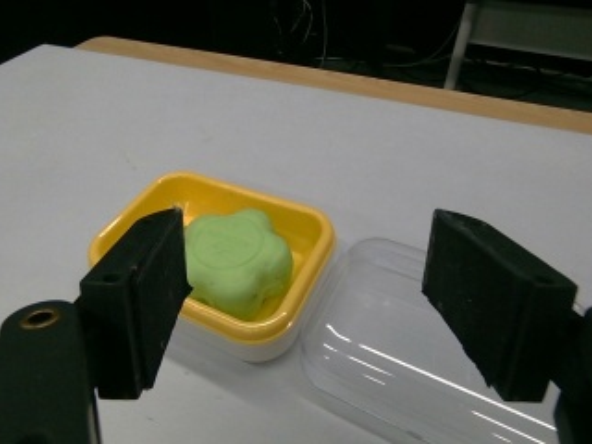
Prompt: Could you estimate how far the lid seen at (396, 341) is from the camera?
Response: 9 inches

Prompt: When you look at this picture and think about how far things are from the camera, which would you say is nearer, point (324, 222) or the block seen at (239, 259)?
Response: the block seen at (239, 259)

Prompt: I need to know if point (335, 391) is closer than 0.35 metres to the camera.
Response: yes

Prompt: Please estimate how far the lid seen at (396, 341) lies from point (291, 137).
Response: 8 inches

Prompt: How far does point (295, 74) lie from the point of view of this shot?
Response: 19 inches

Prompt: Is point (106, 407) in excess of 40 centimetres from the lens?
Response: no

